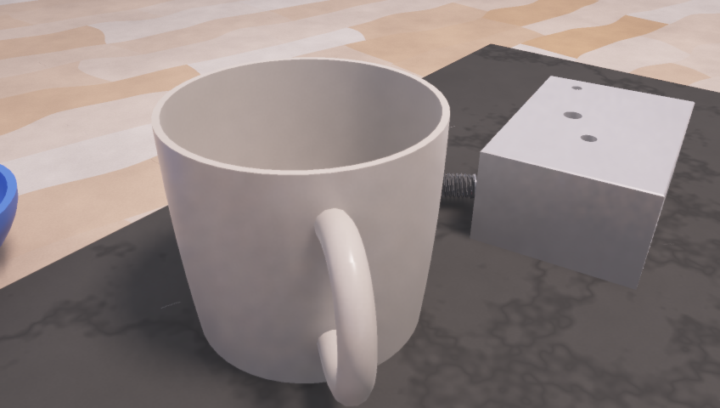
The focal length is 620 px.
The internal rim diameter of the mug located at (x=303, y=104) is 8.7 centimeters.
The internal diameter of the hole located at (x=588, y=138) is 0.7 centimeters.
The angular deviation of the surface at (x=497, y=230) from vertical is 0°.
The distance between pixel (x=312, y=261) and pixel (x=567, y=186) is 11.7 centimeters.
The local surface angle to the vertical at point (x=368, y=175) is 0°.
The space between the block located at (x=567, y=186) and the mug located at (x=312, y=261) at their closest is 3.4 centimeters.
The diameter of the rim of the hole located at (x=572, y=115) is 0.8 centimeters.
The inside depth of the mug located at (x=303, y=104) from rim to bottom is 7.6 centimeters.
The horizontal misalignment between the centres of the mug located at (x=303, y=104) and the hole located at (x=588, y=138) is 12.6 centimeters.
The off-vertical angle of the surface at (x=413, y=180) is 0°.
